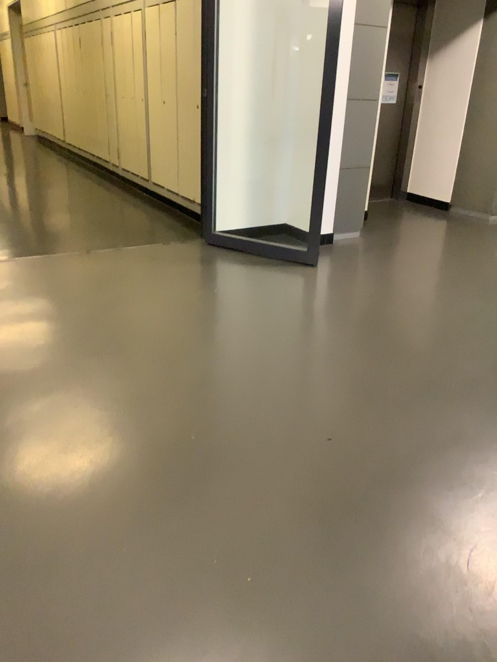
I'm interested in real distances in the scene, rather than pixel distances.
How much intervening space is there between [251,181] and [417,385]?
2610 mm

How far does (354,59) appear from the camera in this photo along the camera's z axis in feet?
13.3

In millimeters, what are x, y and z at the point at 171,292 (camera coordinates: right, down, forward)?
(-467, -192, 3369)

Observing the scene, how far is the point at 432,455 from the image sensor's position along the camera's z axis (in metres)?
1.96

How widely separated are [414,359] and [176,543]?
1.53m

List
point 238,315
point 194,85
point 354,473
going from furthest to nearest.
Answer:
point 194,85, point 238,315, point 354,473

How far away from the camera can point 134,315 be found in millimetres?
3016

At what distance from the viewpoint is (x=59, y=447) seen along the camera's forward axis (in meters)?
1.93

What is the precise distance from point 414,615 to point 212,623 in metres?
0.50

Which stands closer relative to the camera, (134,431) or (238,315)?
(134,431)

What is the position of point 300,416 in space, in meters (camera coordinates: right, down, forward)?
(0.21, 0.36, 2.17)

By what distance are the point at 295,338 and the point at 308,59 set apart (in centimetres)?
262

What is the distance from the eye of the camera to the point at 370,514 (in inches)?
66.0

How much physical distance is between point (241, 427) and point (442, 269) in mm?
2499

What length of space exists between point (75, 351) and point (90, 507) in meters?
1.08

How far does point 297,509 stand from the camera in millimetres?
1691

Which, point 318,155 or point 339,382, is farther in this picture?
point 318,155

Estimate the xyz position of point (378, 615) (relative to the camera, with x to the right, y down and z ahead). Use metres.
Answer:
(0.32, 0.72, 1.35)

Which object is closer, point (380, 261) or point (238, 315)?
point (238, 315)

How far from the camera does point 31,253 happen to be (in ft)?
13.1

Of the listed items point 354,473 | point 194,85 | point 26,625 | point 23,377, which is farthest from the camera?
point 194,85

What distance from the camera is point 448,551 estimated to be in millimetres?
1551

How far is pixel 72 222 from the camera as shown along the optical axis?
4.76 meters
